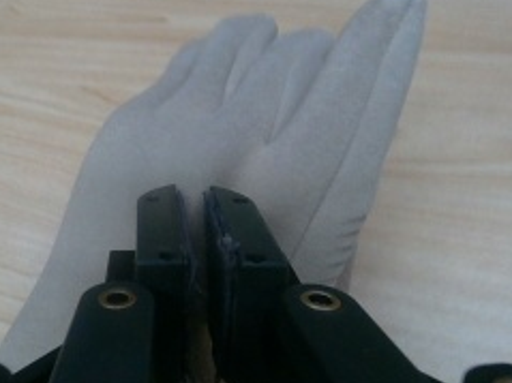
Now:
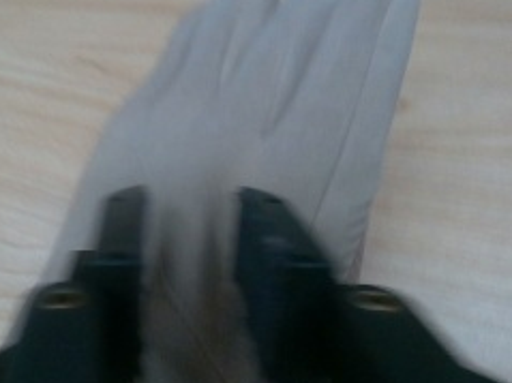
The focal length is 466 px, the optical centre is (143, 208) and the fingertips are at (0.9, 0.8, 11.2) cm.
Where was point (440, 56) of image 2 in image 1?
[432, 85]
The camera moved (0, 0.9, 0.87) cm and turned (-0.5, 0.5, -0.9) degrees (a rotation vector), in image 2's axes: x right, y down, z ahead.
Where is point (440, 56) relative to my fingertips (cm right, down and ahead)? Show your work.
Same point in image 1: (432, 85)
Lens distortion: small
Without the rotation = (432, 85) rotated by (0.5, -0.5, 0.9) degrees = (429, 86)
Shift in y = 86 − 56 = 30 px
Pixels from centre = 86 − 208 = -122 px
Depth = (focal length × move down − pixels from centre × move ahead) / shift = (466 × 0.9 − (-122) × 0.87) / 30 = (419.4 − (-106.14)) / 30 = 525.54 / 30 = 17.5 cm
Right of the camera = (x − centre x) × depth / focal length = (440 − 143) × 17.5 / 466 = 11.2 cm
Down from the camera = (y − centre y) × depth / focal length = (56 − 208) × 17.5 / 466 = -5.7 cm
From the fingertips = (right, down, depth) − fingertips = (11.2, -5.7, 17.5) − (0.9, 0.8, 11.2) = (10.3, -6.5, 6.3) cm
If I closed now, would that point be between the fingertips? no
